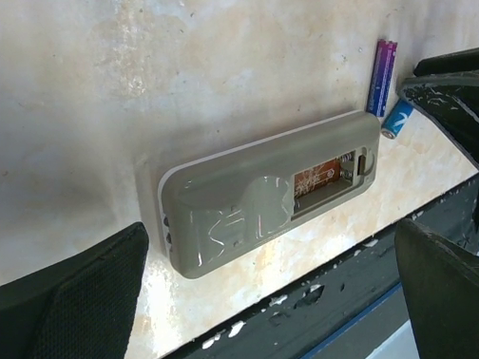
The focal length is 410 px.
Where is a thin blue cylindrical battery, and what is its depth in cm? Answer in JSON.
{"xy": [402, 109], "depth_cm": 25.9}
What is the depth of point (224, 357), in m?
0.227
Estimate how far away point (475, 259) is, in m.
0.107
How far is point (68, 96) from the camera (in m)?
0.132
